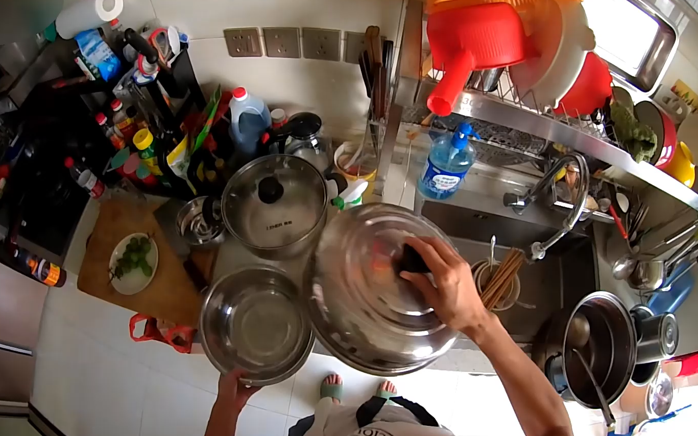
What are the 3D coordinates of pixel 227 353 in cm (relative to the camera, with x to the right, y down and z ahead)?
(-26.7, 29.2, 60.1)

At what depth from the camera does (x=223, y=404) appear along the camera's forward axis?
0.50 meters

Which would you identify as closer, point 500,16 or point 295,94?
point 500,16

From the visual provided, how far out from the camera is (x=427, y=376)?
1356 mm

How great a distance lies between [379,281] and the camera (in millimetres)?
445

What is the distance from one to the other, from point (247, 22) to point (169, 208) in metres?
0.57

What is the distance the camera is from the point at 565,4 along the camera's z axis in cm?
26.9

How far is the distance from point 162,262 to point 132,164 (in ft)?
1.22

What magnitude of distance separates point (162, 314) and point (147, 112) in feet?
1.68

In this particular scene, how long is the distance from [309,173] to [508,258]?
60.8cm

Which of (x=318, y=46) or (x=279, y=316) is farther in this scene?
(x=279, y=316)

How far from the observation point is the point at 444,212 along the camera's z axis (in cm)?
107.3

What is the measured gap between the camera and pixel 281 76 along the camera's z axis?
729 millimetres

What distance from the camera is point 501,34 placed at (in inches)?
12.77

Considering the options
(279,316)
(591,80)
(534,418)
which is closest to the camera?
(534,418)

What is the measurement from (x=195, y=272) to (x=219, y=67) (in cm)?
54.2

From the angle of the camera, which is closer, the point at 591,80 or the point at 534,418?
the point at 534,418

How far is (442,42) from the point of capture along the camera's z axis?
367 mm

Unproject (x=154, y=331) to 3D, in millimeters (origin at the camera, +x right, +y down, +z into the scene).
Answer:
(-567, 321, 739)

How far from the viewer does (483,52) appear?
1.127ft

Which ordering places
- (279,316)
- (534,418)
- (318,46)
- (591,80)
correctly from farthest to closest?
(279,316)
(318,46)
(591,80)
(534,418)

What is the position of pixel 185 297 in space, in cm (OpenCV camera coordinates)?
(-41.8, 19.9, 70.2)

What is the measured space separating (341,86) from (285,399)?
4.357ft
